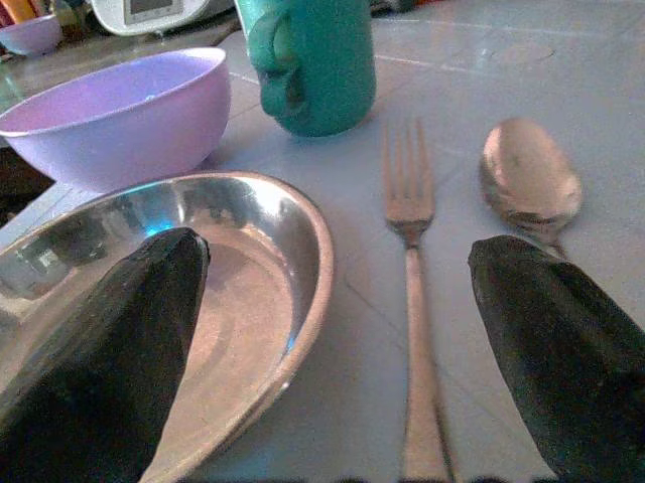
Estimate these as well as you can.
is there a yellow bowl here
nope
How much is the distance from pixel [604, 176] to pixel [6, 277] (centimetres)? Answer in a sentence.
From pixel [604, 176] to pixel [6, 277] it is 26.3 centimeters.
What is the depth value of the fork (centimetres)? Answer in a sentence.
The camera sees the fork at a depth of 18.2 centimeters.
